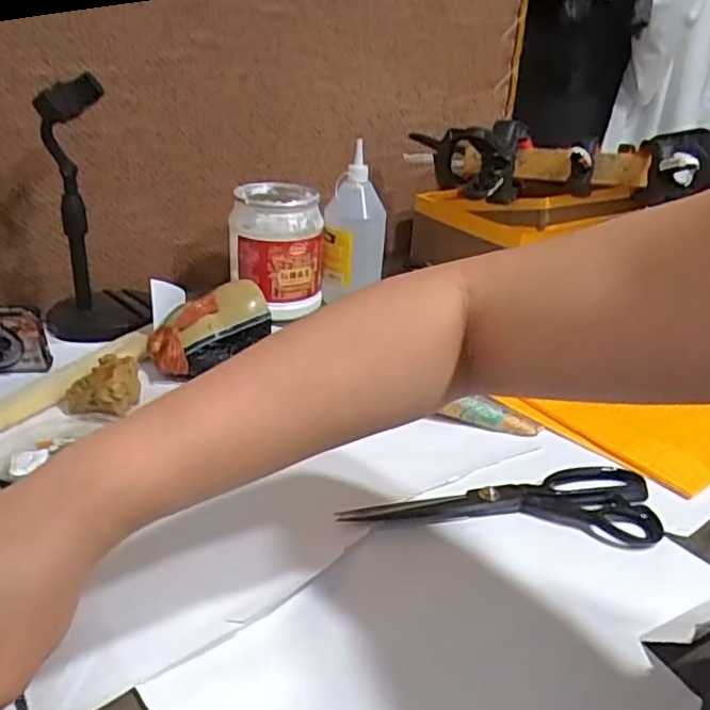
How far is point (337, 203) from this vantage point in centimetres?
76.1

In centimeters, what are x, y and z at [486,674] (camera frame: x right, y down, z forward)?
(7.5, 18.1, 37.1)

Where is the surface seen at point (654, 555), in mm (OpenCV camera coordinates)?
(207, 139, 453)

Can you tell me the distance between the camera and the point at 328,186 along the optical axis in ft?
3.159

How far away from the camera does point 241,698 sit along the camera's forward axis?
34.2cm

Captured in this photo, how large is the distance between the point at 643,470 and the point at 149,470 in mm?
424

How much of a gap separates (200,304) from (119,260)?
0.931ft

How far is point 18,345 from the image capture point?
61.5cm

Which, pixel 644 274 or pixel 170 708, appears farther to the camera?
pixel 170 708

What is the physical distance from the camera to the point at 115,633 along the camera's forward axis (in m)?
0.387

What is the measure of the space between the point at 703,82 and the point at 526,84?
0.525 meters

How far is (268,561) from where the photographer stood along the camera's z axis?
434 millimetres

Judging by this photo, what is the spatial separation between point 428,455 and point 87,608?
273 mm

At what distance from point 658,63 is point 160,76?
1030mm

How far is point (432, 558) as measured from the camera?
0.442m

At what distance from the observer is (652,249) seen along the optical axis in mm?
270

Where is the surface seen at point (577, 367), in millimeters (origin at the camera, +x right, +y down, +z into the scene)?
(103, 6, 304)

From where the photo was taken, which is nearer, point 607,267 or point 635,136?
point 607,267

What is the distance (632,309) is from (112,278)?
28.91 inches

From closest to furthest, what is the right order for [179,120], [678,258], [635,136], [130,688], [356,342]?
[678,258]
[356,342]
[130,688]
[179,120]
[635,136]

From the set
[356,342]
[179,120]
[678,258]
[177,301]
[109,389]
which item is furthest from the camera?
[179,120]

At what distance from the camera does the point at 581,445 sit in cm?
55.9

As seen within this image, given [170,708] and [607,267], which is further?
[170,708]
